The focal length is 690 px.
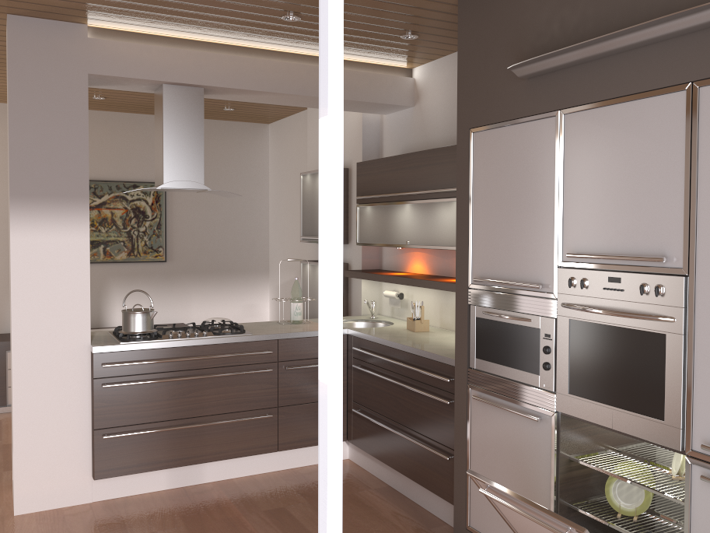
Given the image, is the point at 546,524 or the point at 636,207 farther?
the point at 636,207

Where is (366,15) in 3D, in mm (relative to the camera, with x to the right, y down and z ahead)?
(62, -1334, 3648)

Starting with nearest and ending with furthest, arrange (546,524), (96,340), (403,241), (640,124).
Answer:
(546,524) < (640,124) < (96,340) < (403,241)

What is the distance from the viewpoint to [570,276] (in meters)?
2.72

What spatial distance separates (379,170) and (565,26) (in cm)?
208

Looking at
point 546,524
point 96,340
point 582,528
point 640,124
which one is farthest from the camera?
point 96,340

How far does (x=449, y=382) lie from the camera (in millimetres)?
3557

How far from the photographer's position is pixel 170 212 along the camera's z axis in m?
7.00

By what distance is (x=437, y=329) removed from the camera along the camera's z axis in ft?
15.0

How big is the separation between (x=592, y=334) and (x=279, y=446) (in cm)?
242

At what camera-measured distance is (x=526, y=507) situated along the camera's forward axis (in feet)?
7.82

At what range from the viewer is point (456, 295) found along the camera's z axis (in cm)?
341

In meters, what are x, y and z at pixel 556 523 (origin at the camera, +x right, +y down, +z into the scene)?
(0.66, 0.84, 2.26)

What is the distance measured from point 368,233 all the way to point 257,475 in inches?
69.7

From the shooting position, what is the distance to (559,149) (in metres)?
2.77

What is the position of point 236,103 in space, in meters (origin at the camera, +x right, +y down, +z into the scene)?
(-1.07, -1.48, 6.24)

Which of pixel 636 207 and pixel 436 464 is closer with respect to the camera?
pixel 636 207

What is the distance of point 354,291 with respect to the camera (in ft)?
17.7

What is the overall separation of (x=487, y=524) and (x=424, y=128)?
2614 millimetres

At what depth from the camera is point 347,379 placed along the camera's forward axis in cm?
463

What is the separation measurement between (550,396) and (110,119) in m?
5.35

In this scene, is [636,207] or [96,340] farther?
[96,340]

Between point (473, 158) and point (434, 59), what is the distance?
5.12ft
